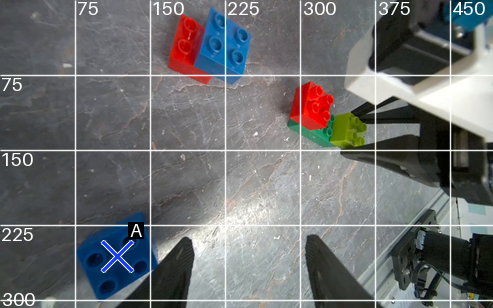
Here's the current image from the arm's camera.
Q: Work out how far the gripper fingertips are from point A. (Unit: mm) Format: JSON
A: {"answer_mm": 74}
